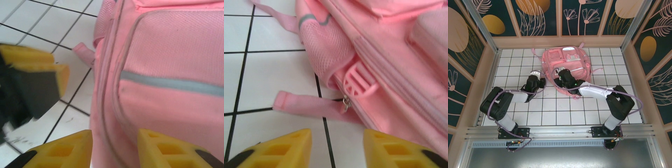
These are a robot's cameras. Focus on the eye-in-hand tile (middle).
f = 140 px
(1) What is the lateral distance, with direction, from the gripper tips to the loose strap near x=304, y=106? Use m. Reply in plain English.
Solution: The left/right displacement of the loose strap near x=304, y=106 relative to the tool tip is 0.040m left.
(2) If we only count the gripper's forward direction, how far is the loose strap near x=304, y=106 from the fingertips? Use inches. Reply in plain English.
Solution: Only counting the approach direction, the loose strap near x=304, y=106 is forward of the fingertip plane by 2.8in.
